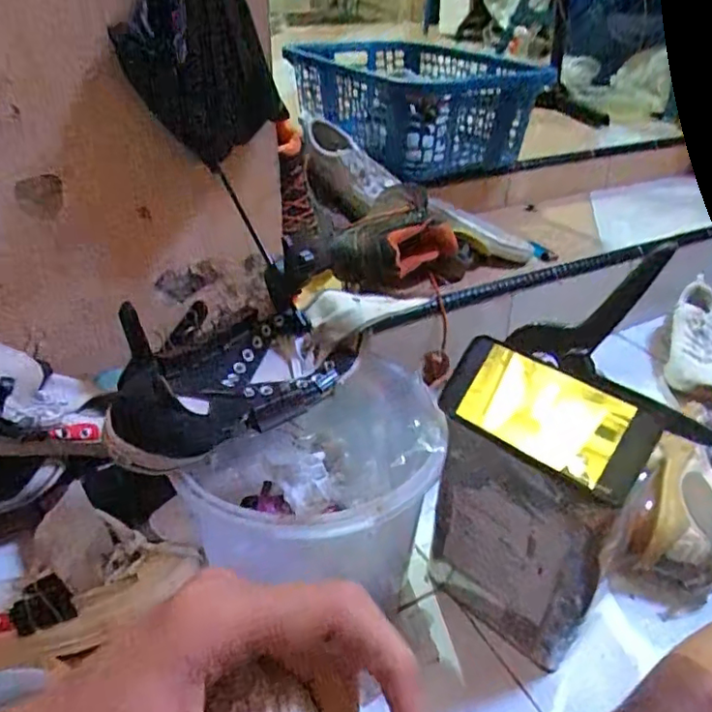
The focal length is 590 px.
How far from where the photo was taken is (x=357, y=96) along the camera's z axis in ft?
4.050

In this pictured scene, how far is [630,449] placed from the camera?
1.456 ft

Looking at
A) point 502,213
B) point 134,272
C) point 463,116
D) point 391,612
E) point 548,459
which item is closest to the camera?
point 548,459

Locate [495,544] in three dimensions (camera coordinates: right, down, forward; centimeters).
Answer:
(13.4, 18.0, 56.3)

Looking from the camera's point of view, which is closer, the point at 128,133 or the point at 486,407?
the point at 486,407

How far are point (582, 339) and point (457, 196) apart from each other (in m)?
0.716

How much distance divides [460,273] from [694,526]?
456 millimetres

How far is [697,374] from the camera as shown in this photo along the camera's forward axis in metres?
0.915

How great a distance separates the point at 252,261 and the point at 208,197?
0.114m

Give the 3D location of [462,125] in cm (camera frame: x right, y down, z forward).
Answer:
(18.9, -40.8, 104.1)

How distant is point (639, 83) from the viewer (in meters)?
1.621

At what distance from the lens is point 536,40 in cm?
230.0

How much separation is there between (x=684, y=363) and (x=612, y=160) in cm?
53.7

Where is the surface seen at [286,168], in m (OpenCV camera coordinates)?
(-0.098, -0.266, 0.835)

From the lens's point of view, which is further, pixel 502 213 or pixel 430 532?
pixel 502 213

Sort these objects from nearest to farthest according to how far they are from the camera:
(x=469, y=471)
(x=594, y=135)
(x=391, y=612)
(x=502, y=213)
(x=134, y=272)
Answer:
(x=469, y=471)
(x=391, y=612)
(x=134, y=272)
(x=502, y=213)
(x=594, y=135)

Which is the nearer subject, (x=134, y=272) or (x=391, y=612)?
(x=391, y=612)

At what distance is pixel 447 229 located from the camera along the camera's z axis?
2.687 feet

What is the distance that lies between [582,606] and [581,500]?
123mm

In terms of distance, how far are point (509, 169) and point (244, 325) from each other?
80.5 cm

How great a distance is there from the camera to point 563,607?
523mm

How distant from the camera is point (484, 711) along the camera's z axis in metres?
0.537

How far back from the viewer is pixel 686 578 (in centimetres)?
59.5
